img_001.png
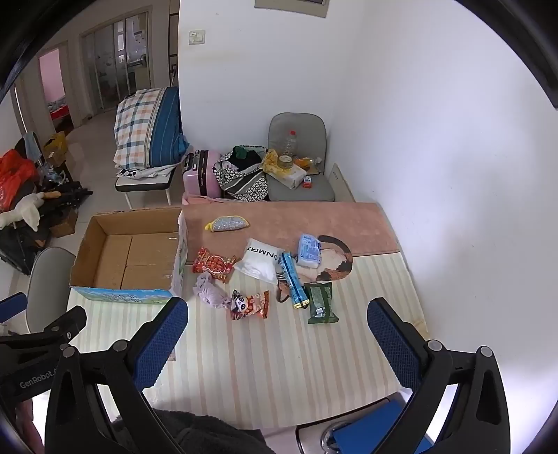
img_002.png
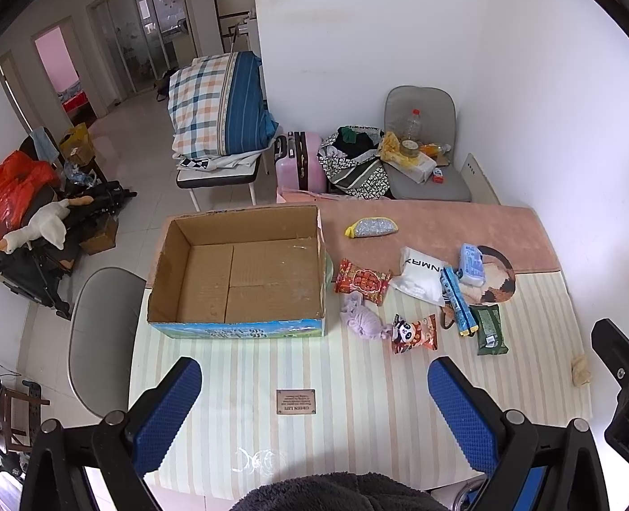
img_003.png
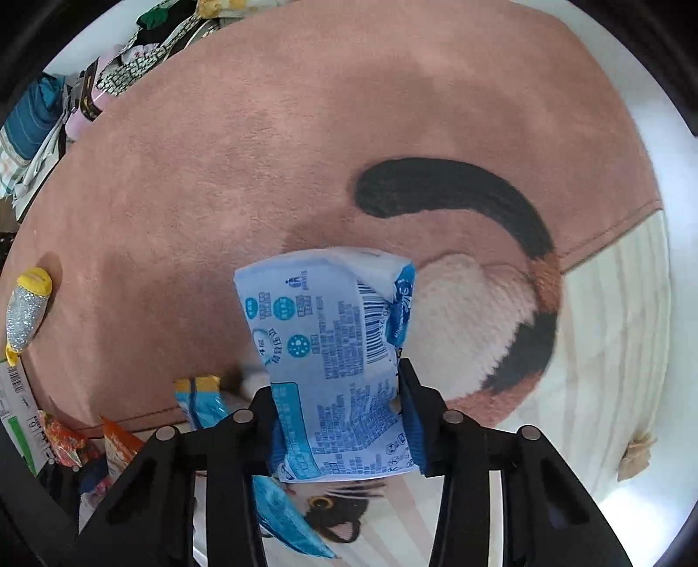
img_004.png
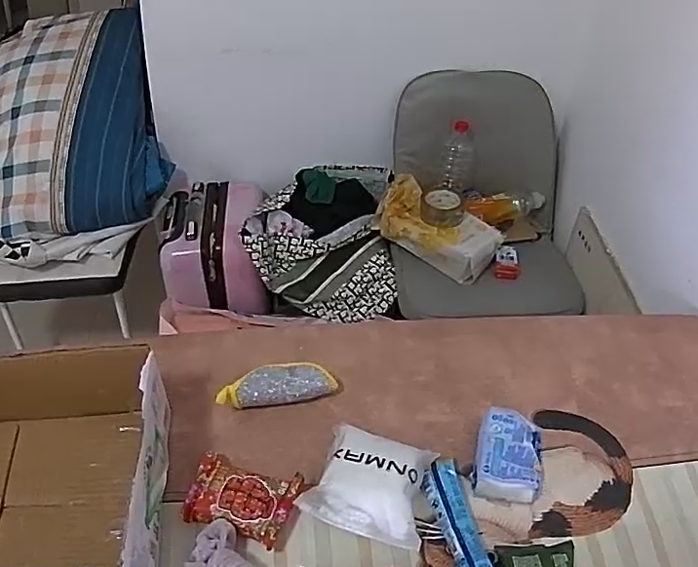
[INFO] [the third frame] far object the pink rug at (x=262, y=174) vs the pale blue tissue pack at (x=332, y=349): pink rug
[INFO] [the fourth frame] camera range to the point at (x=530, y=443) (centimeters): 60
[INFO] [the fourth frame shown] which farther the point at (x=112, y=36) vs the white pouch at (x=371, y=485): point at (x=112, y=36)
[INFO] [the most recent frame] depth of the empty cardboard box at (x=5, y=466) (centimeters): 60
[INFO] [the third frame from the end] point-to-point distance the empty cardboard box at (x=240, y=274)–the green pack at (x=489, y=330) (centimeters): 57
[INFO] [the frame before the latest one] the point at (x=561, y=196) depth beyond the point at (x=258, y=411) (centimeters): 3
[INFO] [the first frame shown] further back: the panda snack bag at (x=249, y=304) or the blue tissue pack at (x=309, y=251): blue tissue pack
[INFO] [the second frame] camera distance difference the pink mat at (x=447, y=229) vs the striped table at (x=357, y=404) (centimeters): 22
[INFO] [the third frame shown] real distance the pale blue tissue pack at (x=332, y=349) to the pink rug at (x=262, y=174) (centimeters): 8
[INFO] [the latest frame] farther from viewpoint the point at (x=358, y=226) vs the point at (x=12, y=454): point at (x=358, y=226)
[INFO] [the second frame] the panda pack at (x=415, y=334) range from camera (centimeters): 49
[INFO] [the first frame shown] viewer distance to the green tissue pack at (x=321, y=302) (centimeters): 54
